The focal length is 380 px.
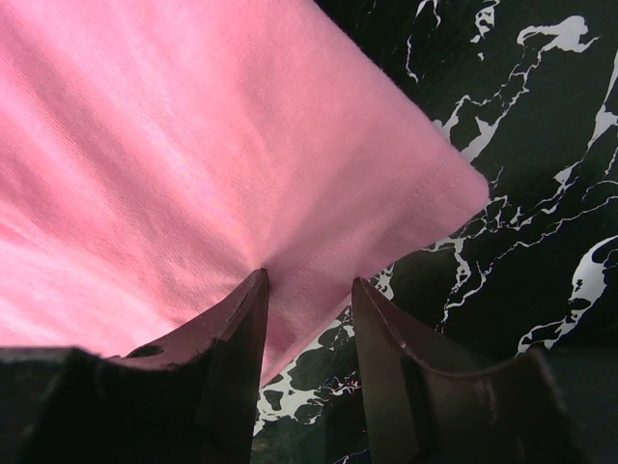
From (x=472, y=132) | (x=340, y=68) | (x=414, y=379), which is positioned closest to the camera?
(x=414, y=379)

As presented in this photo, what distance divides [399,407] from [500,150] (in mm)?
101

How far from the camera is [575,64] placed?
4.66 inches

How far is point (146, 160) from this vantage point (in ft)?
0.403

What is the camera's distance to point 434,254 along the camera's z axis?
15.5cm

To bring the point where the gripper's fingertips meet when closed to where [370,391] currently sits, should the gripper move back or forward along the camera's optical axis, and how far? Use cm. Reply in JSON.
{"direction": "back", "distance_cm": 4.4}

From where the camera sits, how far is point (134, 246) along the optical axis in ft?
0.445

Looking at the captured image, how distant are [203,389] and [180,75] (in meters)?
0.087

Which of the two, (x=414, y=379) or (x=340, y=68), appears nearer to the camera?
(x=414, y=379)

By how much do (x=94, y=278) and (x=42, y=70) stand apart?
0.250ft

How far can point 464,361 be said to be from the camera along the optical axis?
0.068 meters

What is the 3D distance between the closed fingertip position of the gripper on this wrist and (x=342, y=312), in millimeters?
30

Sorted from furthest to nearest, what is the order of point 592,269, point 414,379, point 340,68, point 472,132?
point 592,269, point 472,132, point 340,68, point 414,379

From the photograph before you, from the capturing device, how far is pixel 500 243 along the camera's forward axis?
15.2cm

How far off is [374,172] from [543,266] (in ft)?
0.301

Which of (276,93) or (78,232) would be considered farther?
(78,232)

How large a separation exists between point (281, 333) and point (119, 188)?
0.084 metres

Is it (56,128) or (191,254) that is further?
(191,254)

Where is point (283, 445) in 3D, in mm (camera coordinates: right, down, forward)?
(-17, 124, 223)

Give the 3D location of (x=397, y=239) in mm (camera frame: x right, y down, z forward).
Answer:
(31, 1, 138)

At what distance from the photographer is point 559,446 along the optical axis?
0.031m

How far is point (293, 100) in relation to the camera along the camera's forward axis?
0.111 meters

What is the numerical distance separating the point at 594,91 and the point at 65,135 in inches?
6.71

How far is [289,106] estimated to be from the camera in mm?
112

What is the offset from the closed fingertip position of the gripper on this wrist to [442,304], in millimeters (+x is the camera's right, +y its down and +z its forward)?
(60, 11, 19)

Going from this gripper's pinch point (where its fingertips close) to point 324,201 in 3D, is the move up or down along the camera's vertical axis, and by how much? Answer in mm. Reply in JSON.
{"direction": "up", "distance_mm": 31}

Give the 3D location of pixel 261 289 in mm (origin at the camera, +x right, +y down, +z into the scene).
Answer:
(-18, 18, 131)
